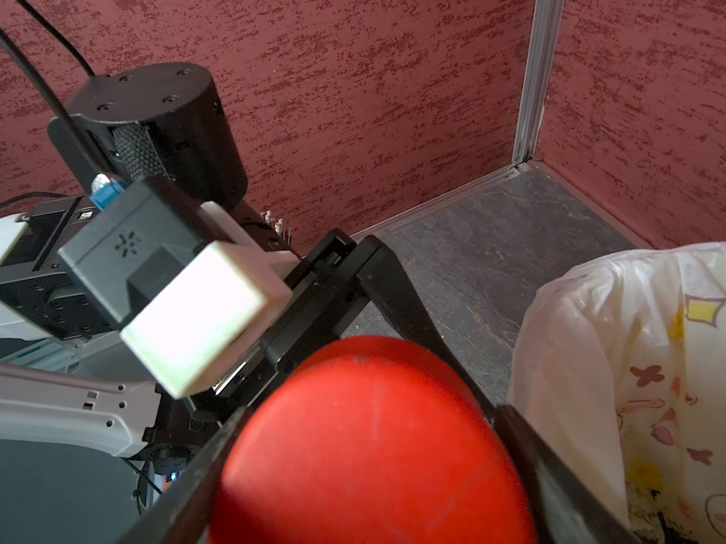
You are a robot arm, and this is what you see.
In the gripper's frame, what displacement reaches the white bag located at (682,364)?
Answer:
221 millimetres right, 93 millimetres down and 115 millimetres forward
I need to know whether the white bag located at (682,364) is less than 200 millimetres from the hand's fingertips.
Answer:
nope
